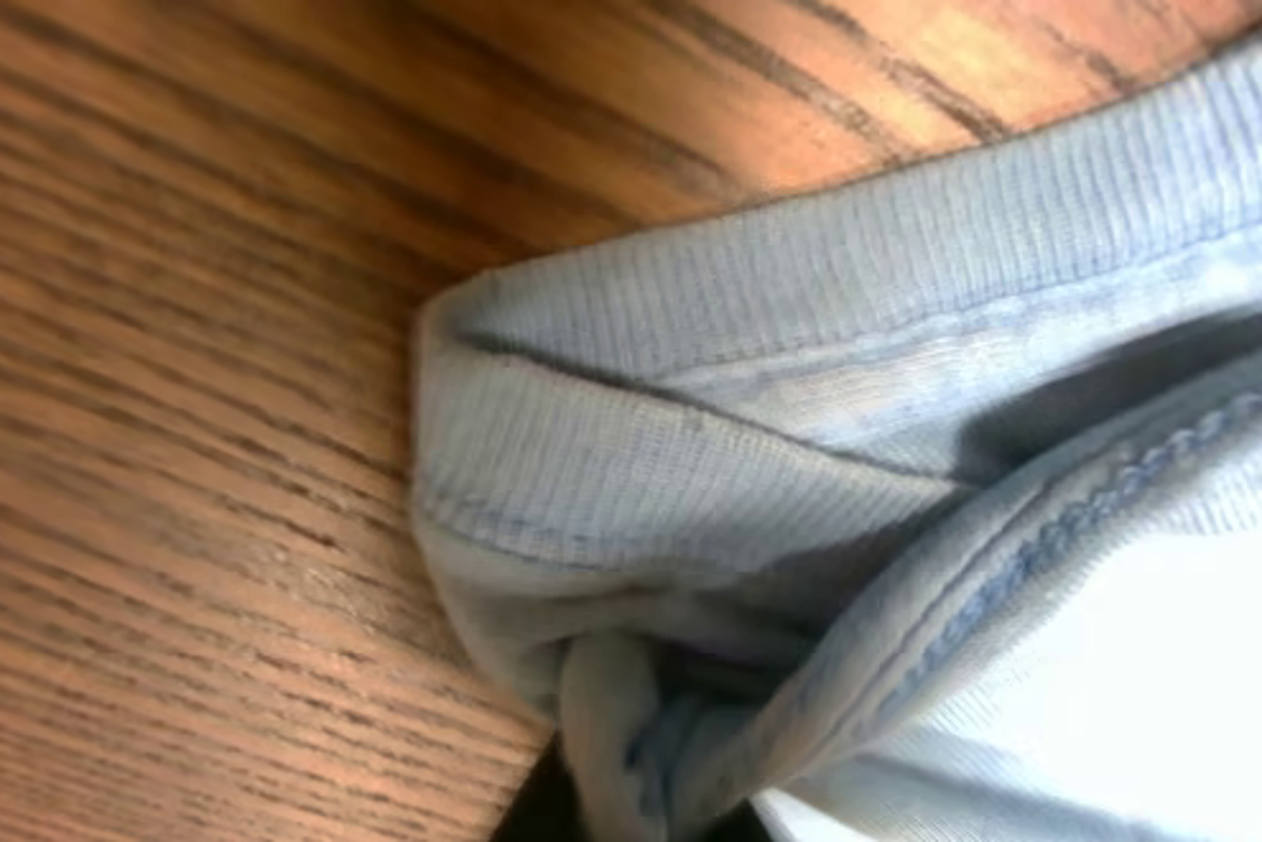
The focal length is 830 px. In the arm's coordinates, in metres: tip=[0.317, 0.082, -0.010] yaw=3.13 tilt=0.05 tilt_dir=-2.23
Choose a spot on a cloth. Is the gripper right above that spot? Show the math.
Cloth: at (931, 460)
Going straight down, the gripper lands at: (630, 749)
Offset right in the picture ≈ 0.030 m
Offset up in the picture ≈ 0.037 m
Picture right, in the arm's axes = (cos(yaw), sin(yaw)) = (cos(3.13), sin(3.13)) = (-1.000, 0.012)
Picture up, in the arm's axes = (-sin(yaw), cos(yaw)) = (-0.012, -1.000)
Move = offset right × picture right + offset up × picture up = 0.030 × (-1.000, 0.012) + 0.037 × (-0.012, -1.000) = (-0.030, -0.037) m
New position = tip + move = (0.317, 0.082) + (-0.030, -0.037) = (0.287, 0.045) m
Distance to move = √((-0.030)² + (-0.037)²) = 0.048 m
Lined up (within 0.02 m)? 0.048 ≥ 0.02, so no
